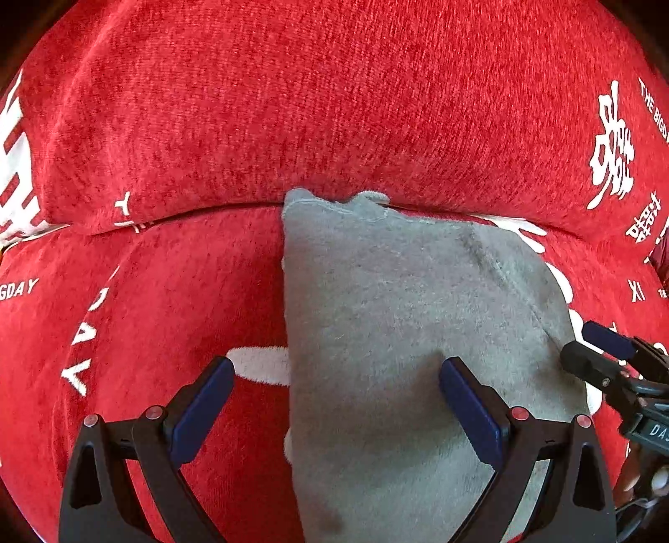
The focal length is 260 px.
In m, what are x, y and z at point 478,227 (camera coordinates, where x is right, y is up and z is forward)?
(0.124, 0.047, 0.193)

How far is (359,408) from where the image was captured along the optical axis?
9.8 centimetres

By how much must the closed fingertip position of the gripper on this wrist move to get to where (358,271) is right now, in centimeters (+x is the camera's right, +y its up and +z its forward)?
(1.3, 4.1, 1.3)

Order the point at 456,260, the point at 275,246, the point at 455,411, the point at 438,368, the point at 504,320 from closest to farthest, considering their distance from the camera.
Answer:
the point at 455,411
the point at 438,368
the point at 504,320
the point at 456,260
the point at 275,246

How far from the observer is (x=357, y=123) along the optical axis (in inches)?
5.85

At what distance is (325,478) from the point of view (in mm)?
84

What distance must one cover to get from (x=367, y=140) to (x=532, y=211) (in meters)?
0.204

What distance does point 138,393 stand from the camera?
0.131 meters

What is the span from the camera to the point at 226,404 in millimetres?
137

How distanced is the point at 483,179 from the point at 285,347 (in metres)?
0.209

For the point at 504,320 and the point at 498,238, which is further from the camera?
the point at 498,238

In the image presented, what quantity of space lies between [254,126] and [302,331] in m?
0.139

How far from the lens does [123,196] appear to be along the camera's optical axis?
177 millimetres

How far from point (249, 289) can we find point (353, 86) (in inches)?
6.52

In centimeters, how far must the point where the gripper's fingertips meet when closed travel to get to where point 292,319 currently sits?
2.7

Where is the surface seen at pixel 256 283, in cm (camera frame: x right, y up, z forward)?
(-6.0, -0.1, 19.1)

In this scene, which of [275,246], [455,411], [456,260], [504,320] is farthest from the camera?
[275,246]

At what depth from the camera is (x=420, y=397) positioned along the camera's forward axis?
3.88 inches

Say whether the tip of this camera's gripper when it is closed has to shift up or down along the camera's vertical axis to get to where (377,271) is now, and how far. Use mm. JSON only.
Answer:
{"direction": "up", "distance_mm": 41}

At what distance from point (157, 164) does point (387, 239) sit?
0.640 ft

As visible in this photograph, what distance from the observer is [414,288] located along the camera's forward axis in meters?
0.140

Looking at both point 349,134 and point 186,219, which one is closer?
point 349,134

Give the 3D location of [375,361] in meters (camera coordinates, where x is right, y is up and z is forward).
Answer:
(0.018, -0.036, 0.110)

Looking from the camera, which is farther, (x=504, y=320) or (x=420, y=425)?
(x=504, y=320)

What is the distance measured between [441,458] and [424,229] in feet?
0.545

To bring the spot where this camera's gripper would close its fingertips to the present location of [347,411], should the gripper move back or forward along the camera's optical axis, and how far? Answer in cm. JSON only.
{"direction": "back", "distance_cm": 3.2}

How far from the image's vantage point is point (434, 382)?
0.102 metres
